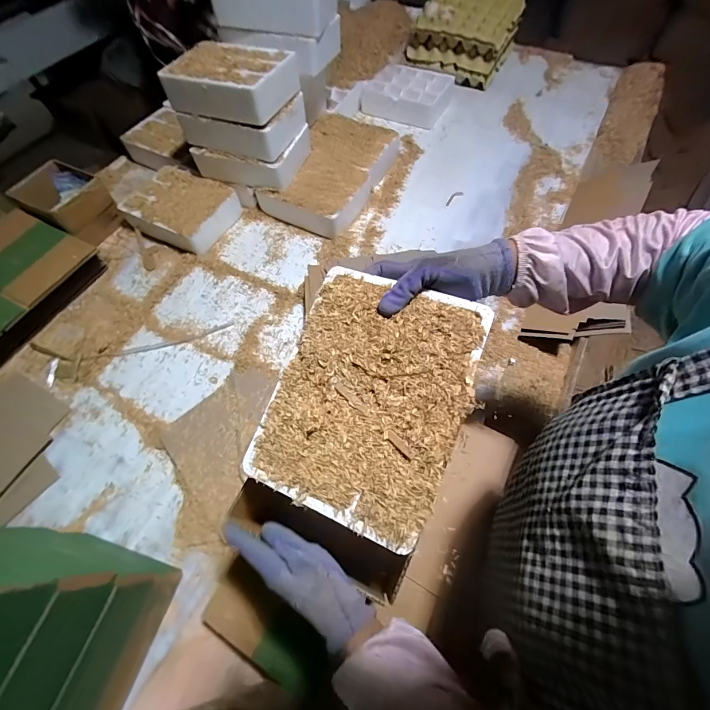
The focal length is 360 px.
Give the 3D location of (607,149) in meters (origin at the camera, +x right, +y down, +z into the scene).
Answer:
(0.756, -0.614, 1.072)

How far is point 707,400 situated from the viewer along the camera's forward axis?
0.715 feet

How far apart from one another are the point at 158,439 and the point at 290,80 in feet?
2.76

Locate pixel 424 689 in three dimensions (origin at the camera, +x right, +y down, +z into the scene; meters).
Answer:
(0.055, 0.268, 0.287)

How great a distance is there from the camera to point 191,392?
70.7 cm

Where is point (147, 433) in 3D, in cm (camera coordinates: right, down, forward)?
(-38.7, 14.6, 66.9)

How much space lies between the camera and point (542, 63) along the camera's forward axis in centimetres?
121.9

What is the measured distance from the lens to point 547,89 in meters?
1.16

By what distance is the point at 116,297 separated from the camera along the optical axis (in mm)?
821

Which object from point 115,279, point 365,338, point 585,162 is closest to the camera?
point 365,338

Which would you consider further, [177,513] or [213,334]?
[213,334]

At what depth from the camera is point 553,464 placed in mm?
293

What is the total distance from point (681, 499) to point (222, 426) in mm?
615

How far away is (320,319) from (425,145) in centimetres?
89.8

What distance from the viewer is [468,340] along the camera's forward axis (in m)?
0.34

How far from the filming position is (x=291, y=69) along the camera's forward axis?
2.625ft

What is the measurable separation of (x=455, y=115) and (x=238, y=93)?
696mm

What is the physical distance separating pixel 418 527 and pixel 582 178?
3.582 ft

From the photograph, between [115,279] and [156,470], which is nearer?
[156,470]

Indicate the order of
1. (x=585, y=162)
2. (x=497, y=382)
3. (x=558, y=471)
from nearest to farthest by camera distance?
(x=558, y=471), (x=497, y=382), (x=585, y=162)

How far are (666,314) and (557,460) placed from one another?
8.74 inches

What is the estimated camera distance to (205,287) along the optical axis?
2.707 ft

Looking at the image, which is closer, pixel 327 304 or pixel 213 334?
pixel 327 304
